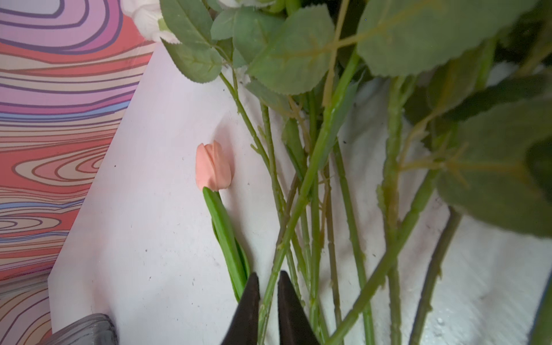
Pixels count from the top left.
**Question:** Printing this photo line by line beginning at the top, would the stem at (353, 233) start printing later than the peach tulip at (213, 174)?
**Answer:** yes

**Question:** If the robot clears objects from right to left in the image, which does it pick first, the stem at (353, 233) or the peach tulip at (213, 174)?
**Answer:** the stem

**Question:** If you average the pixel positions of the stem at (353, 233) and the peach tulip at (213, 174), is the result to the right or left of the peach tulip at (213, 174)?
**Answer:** right

